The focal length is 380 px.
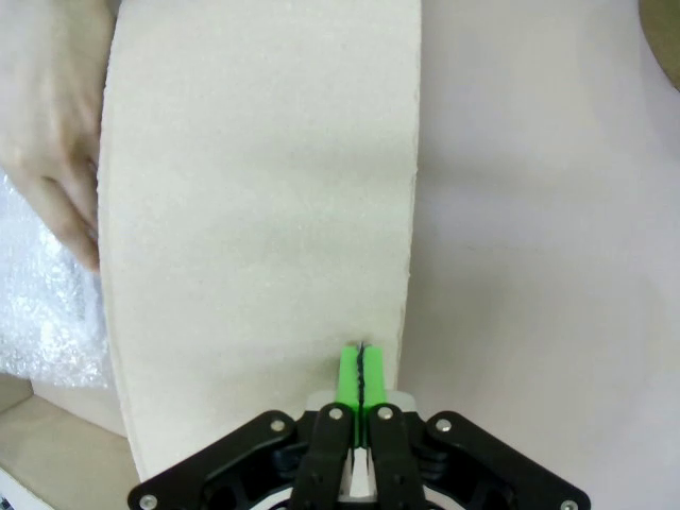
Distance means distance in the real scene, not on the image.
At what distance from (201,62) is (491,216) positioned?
16.2cm

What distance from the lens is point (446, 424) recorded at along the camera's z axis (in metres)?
0.098

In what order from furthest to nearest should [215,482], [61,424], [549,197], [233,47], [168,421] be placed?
[61,424] > [549,197] > [168,421] > [233,47] > [215,482]

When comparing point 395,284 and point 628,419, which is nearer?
point 395,284

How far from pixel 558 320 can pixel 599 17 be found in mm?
196

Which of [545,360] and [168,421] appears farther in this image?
[545,360]

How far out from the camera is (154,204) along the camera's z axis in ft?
0.399

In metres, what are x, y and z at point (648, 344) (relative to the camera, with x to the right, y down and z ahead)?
(0.208, 0.054, 0.191)

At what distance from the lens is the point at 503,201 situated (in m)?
0.195

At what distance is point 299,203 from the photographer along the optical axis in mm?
126

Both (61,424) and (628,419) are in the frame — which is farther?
(61,424)

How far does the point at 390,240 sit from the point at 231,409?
90 mm

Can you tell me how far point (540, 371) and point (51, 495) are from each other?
0.364 meters

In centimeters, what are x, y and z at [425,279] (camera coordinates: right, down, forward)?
(4.8, 0.9, 21.0)

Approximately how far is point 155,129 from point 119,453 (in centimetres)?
28.0

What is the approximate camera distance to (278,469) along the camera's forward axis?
0.095 meters

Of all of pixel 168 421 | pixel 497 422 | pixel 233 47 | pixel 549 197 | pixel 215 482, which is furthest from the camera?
pixel 497 422

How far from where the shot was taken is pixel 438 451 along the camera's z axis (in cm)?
9.4

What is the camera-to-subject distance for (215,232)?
125mm

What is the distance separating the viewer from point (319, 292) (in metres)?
0.133

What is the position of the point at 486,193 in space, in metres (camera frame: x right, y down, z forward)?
(0.080, -0.039, 0.196)

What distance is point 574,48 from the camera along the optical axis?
0.169m

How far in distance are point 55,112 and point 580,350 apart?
0.313 metres
